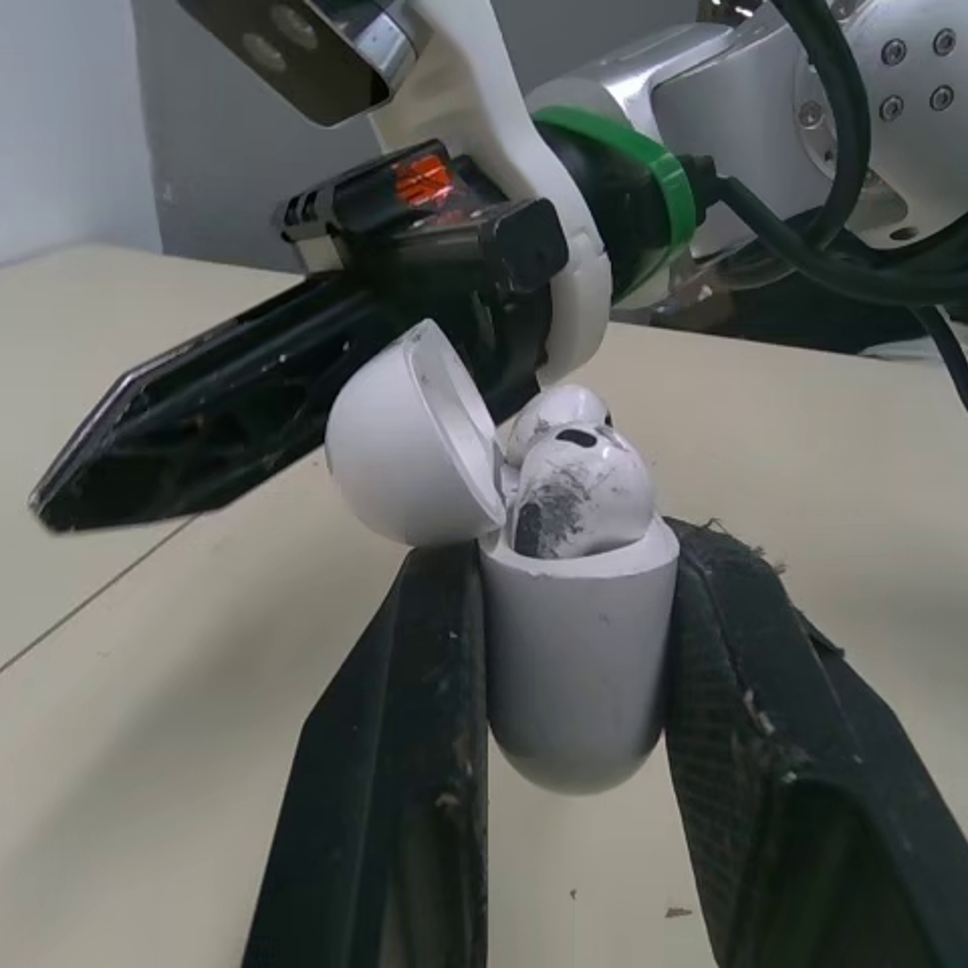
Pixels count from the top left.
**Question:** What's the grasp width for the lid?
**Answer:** ~19mm

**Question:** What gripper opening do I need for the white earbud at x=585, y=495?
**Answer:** ~14mm

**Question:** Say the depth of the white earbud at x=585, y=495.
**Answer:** ~77mm

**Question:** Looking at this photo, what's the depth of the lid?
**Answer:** ~79mm

